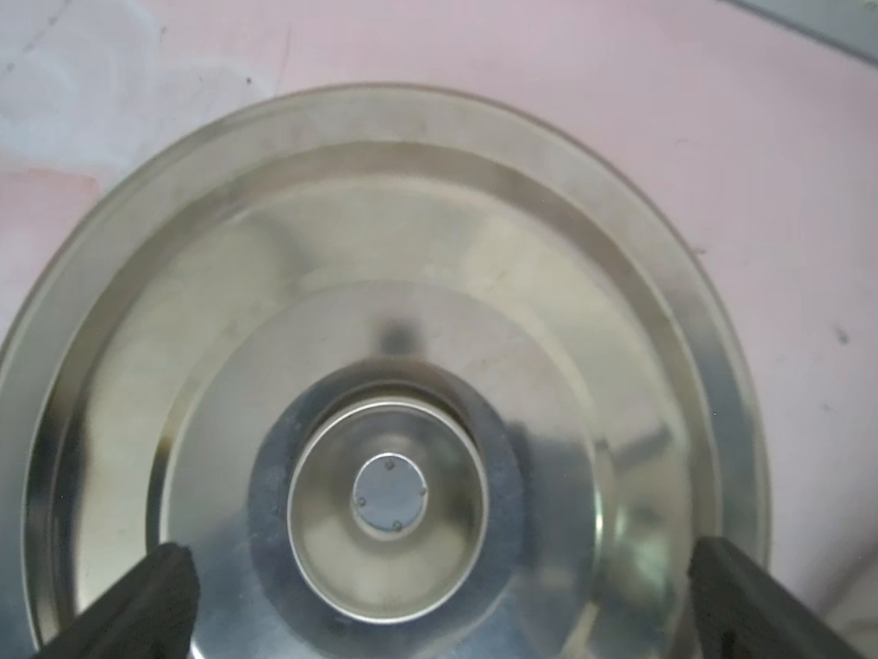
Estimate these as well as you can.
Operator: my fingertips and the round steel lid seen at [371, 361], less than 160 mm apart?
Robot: yes
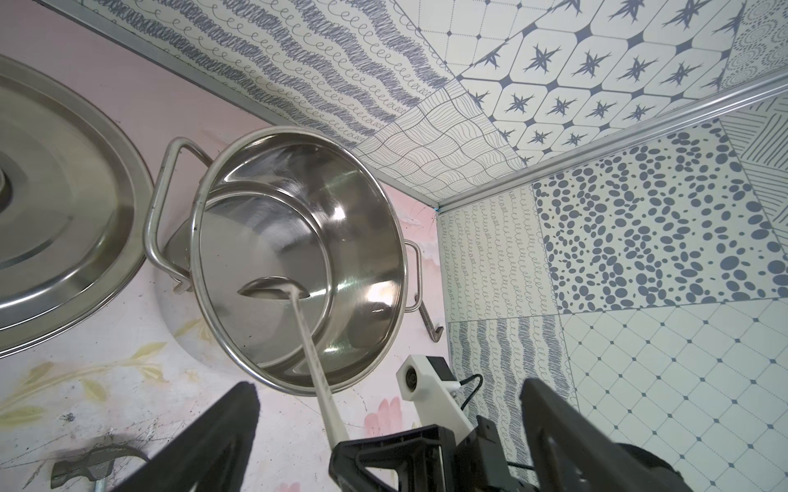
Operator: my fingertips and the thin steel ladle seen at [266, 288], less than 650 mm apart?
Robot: yes
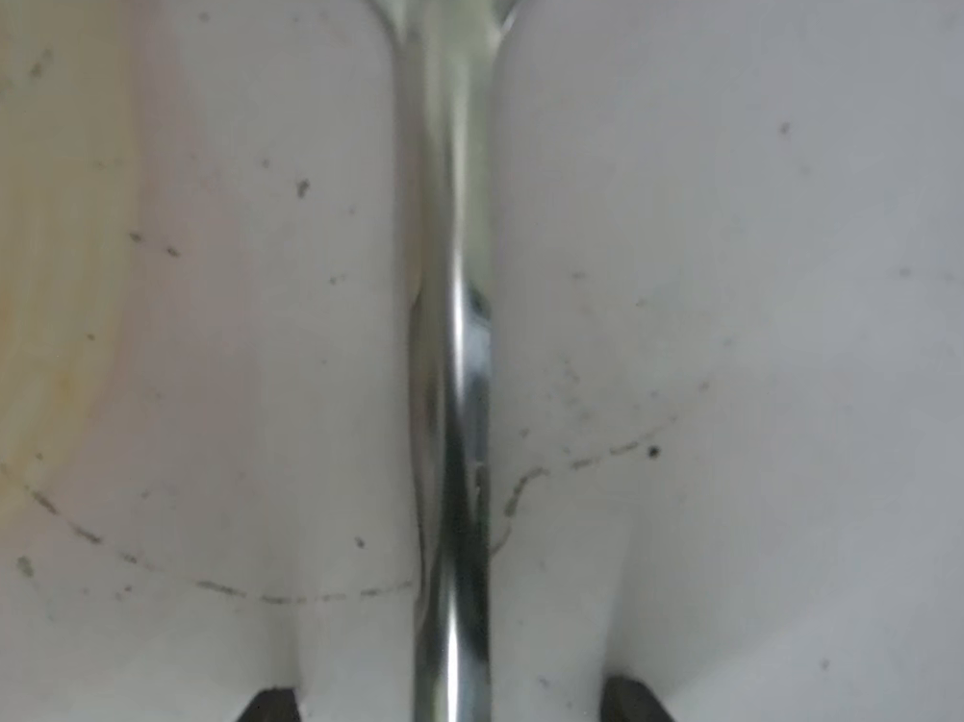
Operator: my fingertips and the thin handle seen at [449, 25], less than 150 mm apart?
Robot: yes
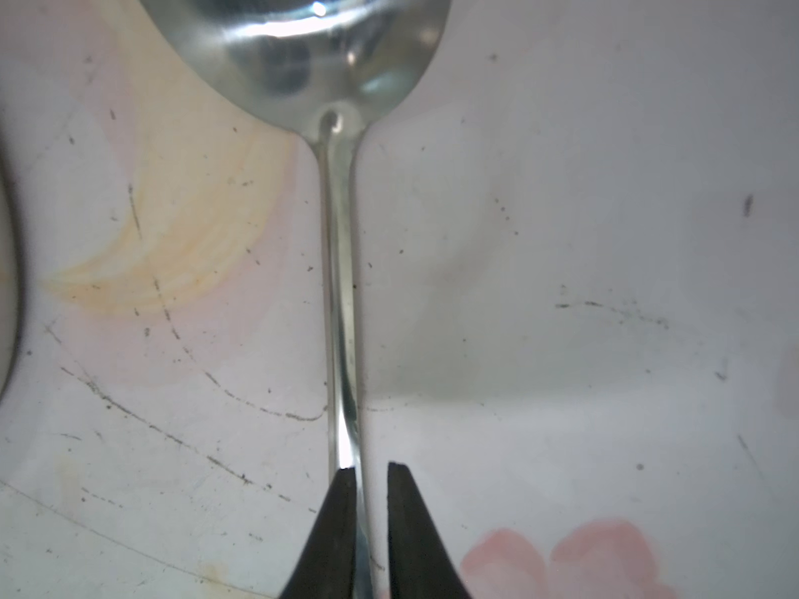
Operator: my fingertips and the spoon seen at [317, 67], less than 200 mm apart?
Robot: yes
